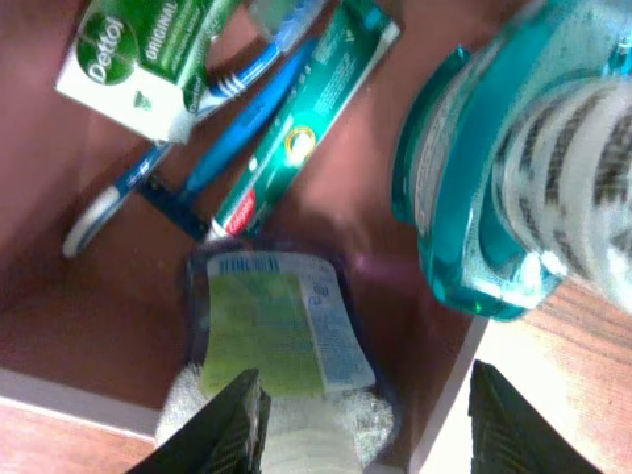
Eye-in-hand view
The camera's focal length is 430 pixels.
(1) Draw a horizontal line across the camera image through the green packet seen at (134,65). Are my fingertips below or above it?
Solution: Below
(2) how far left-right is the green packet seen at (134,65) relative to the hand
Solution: 8.7cm to the left
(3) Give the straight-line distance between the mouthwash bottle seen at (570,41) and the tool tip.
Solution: Approx. 8.6cm
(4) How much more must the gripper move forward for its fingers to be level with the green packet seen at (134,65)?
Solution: Approx. 11.3cm
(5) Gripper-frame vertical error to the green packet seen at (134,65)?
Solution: 6.3cm up
